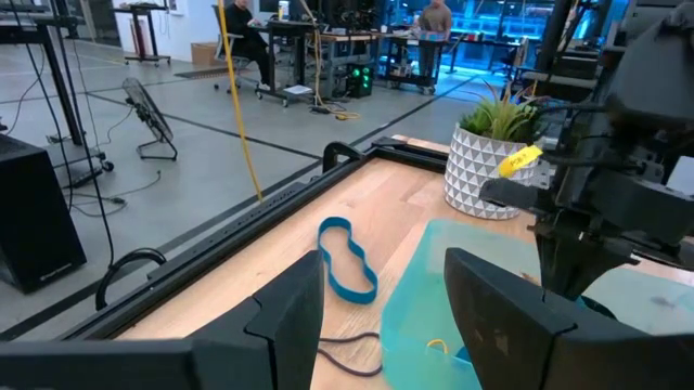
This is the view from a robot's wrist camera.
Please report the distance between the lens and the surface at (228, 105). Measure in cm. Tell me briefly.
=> Seen from the camera, the surface at (228, 105) lies at a depth of 432.2 centimetres.
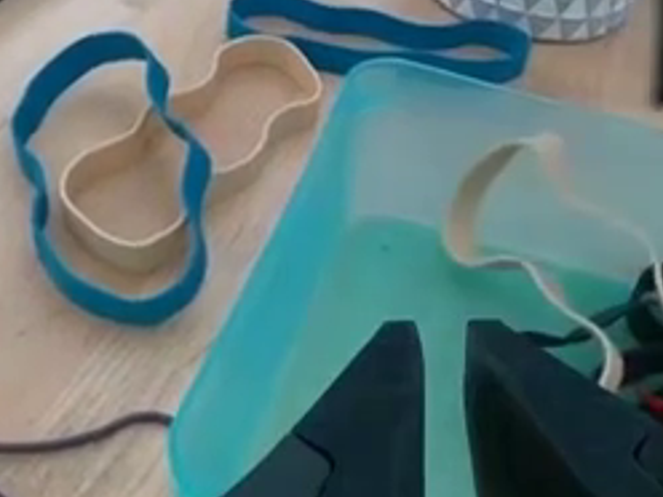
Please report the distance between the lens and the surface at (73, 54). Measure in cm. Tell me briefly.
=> Seen from the camera, the surface at (73, 54) lies at a depth of 36.8 centimetres.
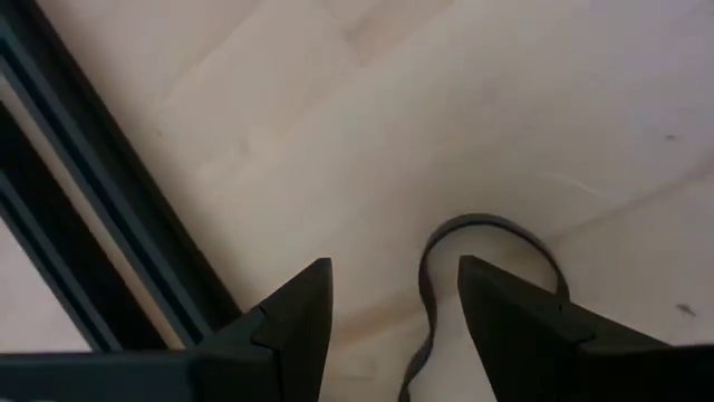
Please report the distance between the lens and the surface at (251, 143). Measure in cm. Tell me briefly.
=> Seen from the camera, the surface at (251, 143) lies at a depth of 15.3 centimetres.
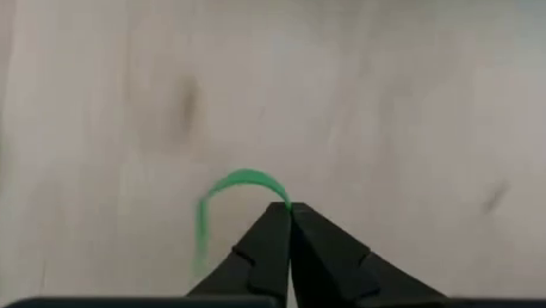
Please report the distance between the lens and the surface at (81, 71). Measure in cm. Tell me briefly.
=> Seen from the camera, the surface at (81, 71) lies at a depth of 15.0 centimetres.
